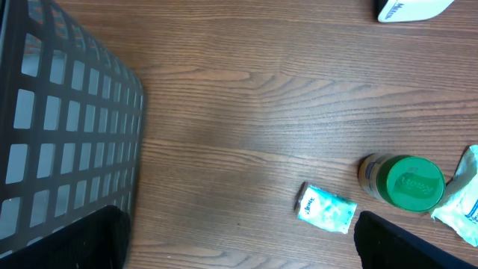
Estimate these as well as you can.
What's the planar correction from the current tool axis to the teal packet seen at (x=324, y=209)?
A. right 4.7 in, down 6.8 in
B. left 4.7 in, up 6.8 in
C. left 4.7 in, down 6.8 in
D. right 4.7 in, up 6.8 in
A
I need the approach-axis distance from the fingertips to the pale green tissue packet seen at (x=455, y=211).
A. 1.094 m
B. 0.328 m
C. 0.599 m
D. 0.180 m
D
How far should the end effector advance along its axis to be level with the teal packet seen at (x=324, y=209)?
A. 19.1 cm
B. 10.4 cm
A
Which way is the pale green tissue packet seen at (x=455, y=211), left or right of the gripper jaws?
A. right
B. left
A
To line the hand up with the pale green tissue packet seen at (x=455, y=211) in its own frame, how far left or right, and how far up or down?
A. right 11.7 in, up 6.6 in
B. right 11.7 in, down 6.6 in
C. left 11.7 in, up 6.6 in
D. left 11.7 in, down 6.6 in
B
